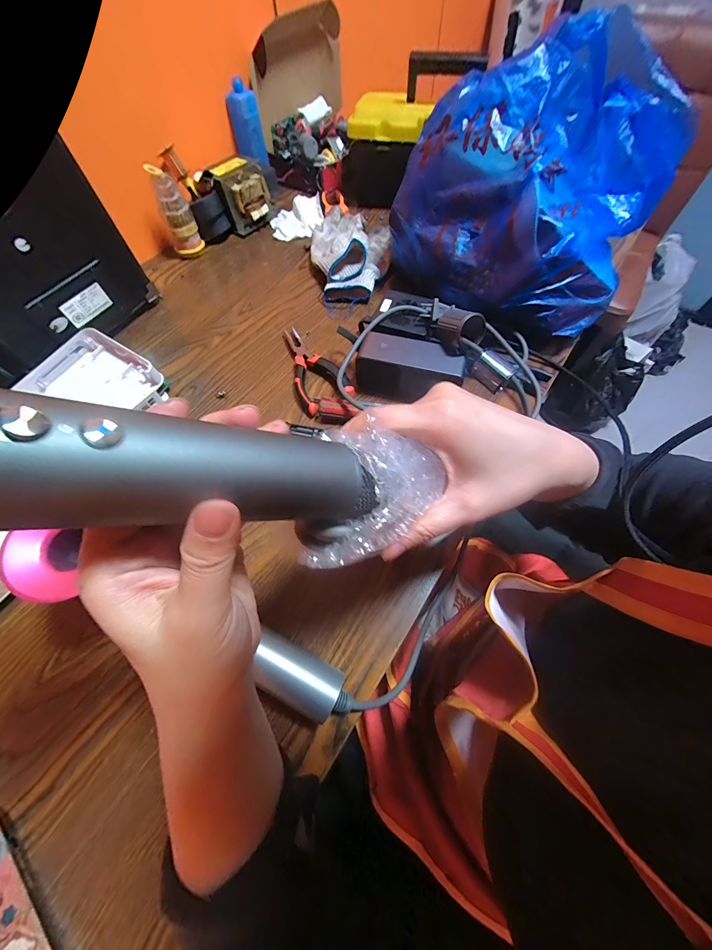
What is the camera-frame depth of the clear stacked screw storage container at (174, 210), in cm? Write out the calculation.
Edges: (153, 165), (192, 258)
Actual size across the line of sight ≈ 17.0 cm
Size in the image = √((192 − 153)² + (258 − 165)²) = 101 px
Focal length ≈ 320 px
Depth = focal length × actual size / size in the image = 320 × 17.0 / 101 = 53.9 cm
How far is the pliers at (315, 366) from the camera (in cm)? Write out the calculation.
Edges: (284, 332), (351, 417)
Actual size across the line of sight ≈ 14.9 cm
Size in the image = √((351 − 284)² + (417 − 332)²) = 108 px
Depth = focal length × actual size / size in the image = 320 × 14.9 / 108 = 44.1 cm
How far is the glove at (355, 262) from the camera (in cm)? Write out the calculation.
Edges: (337, 206), (337, 305)
Actual size across the line of sight ≈ 16.9 cm
Size in the image = 305 − 206 = 99 px
Depth = focal length × actual size / size in the image = 320 × 16.9 / 99 = 54.6 cm
